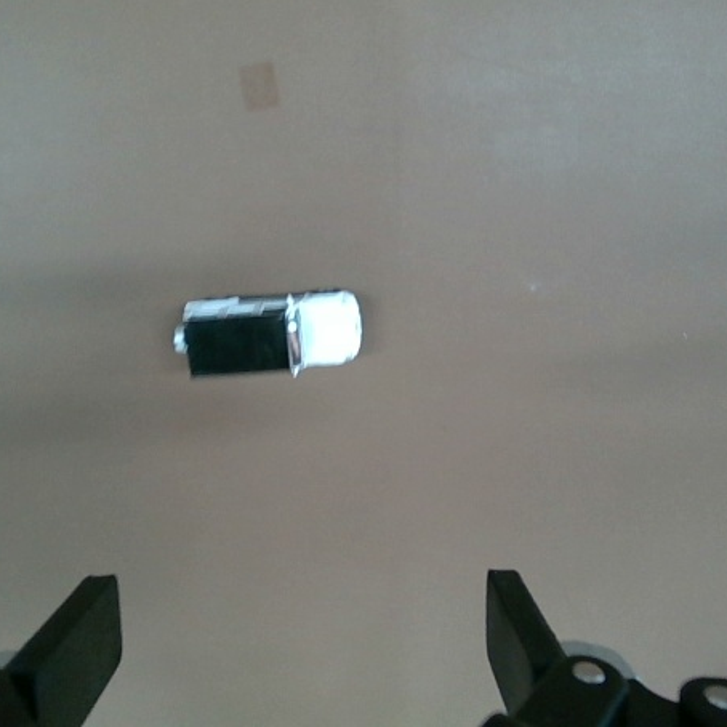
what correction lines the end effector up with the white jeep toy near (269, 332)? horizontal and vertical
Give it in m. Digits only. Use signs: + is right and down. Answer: -0.04, -0.05
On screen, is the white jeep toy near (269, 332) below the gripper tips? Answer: no
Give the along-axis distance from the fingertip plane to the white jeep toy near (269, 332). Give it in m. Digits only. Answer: 0.27
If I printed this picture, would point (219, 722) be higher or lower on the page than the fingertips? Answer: lower
